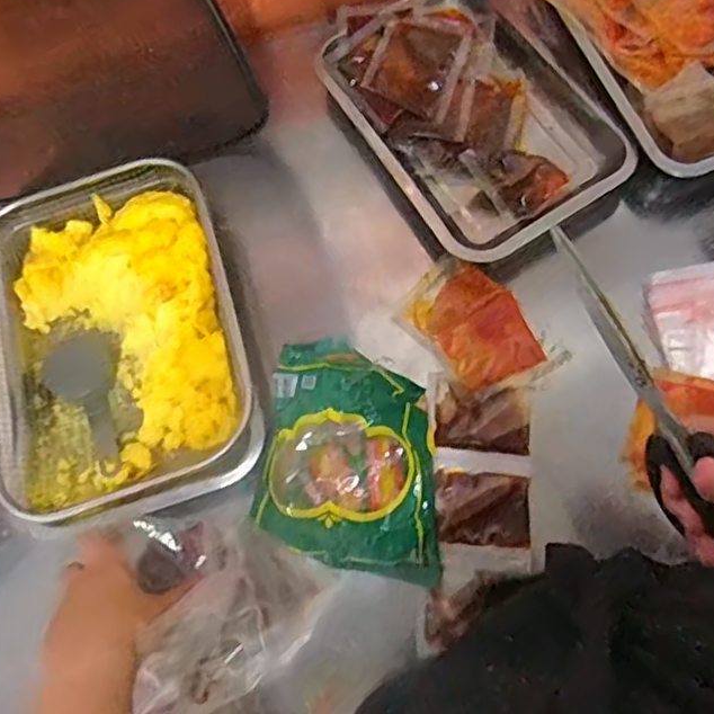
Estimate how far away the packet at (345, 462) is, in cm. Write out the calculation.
Endpoints: (345, 342), (345, 570)
Real size ≈ 17.7 cm
Size in the image = 570 - 342 = 228 px
Focal length ≈ 690 px
Distance from the camera = focal length * real size / size in the image = 690 * 17.7 / 228 = 53.6 cm
